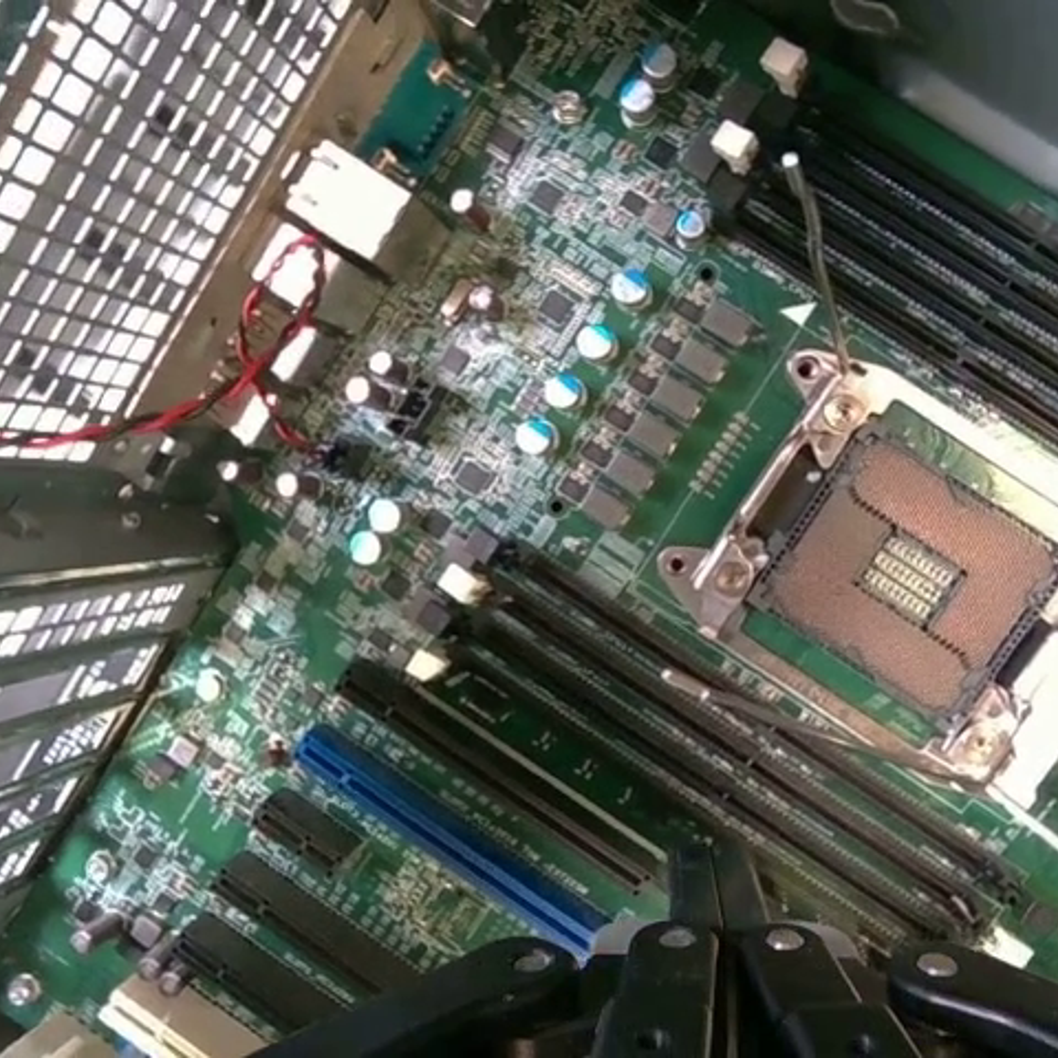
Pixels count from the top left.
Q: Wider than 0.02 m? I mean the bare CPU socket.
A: yep
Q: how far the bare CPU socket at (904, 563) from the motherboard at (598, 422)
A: distance from the bare CPU socket to the motherboard is roughly 0.081 m
